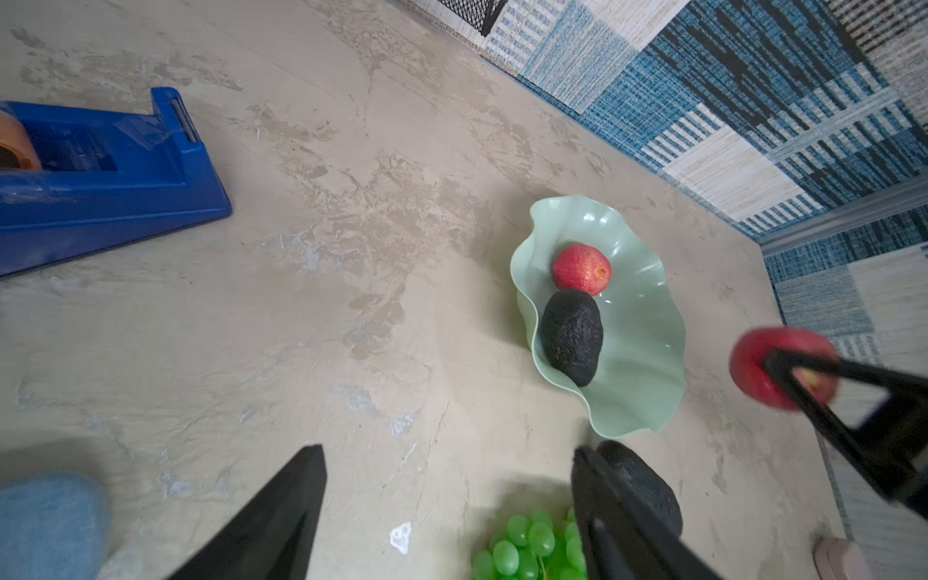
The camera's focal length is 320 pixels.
Prompt: gripper left or right of the mint-green fruit bowl at column 633, row 395?
Response: Left.

Prompt: Are the fingers to the right of the dark avocado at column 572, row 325? (yes/no)
Response: No.

